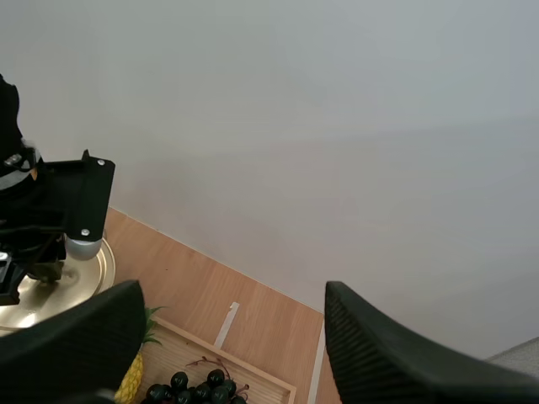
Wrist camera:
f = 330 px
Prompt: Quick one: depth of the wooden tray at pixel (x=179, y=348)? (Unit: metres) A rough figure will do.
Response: About 0.47 meters.

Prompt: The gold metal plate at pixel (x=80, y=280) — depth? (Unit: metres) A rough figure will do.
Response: About 0.42 meters.

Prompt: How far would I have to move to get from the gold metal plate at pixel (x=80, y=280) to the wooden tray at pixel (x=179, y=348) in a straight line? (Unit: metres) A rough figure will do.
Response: About 0.16 meters.

